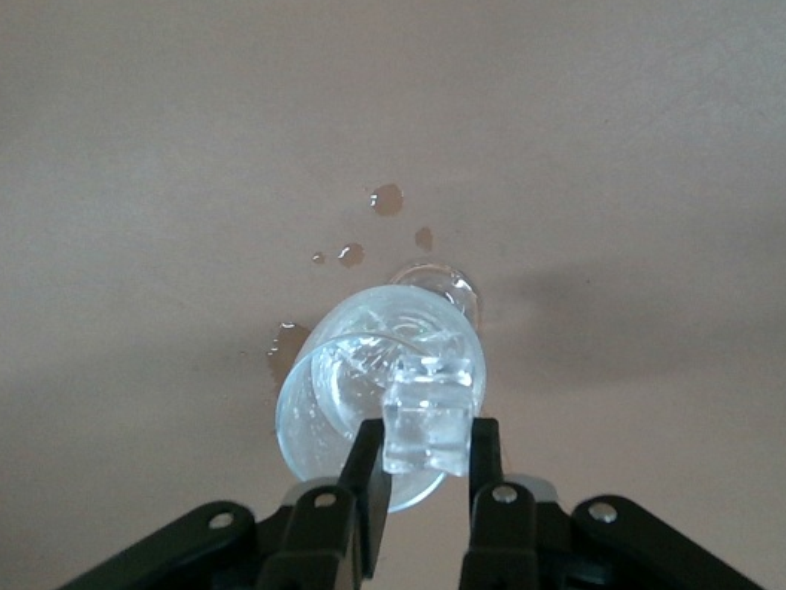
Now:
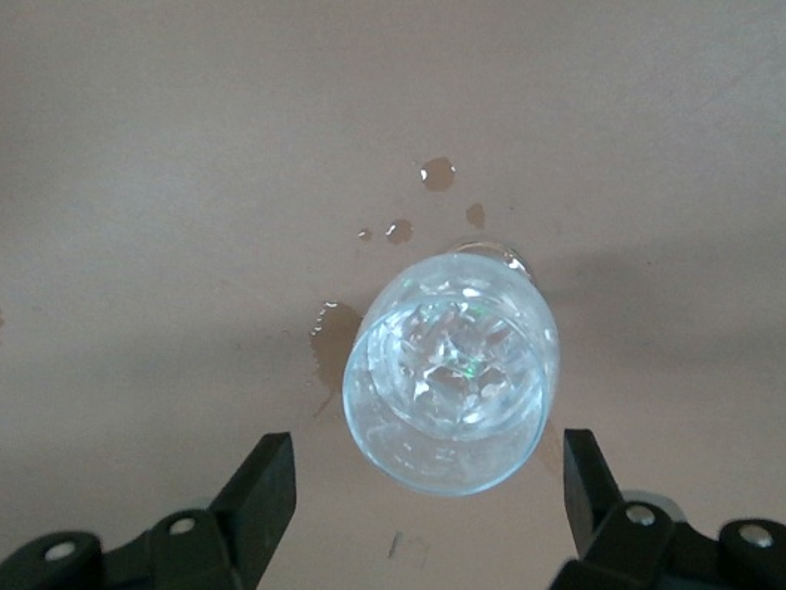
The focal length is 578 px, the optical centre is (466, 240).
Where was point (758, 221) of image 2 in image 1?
[688, 240]
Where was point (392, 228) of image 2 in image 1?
[344, 251]
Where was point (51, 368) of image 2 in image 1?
[10, 393]
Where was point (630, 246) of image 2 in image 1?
[570, 265]
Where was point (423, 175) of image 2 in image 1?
[373, 200]
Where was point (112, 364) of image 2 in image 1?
[72, 387]
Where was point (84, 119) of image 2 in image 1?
[40, 149]
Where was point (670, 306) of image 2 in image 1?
[609, 321]
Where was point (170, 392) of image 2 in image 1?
[131, 413]
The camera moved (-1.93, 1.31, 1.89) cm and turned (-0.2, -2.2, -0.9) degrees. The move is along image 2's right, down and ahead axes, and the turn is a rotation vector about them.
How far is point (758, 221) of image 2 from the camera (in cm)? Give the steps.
Same point in image 1: (688, 240)
Lens distortion: small
Corrected for the turn = (688, 240) rotated by (0.2, 2.2, 0.9) degrees = (714, 242)
Parallax in x = 714 - 758 = -44 px
Pixels from centre = 714 - 466 = 248 px
Depth = (focal length × move right - pixels from centre × move ahead) / parallax = (578 × (-1.93) - 248 × 1.89) / (-44) = (-1115.54 - 468.72) / (-44) = -1584.26 / (-44) = 36.0 cm
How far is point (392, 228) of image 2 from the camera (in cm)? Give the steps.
Same point in image 1: (344, 251)
Lens distortion: small
Corrected for the turn = (344, 251) rotated by (0.2, 2.2, 0.9) degrees = (367, 247)
Parallax in x = 367 - 392 = -25 px
Pixels from centre = 367 - 466 = -99 px
Depth = (focal length × move right - pixels from centre × move ahead) / parallax = (578 × (-1.93) - (-99) × 1.89) / (-25) = (-1115.54 - (-187.11)) / (-25) = -928.43 / (-25) = 37.1 cm
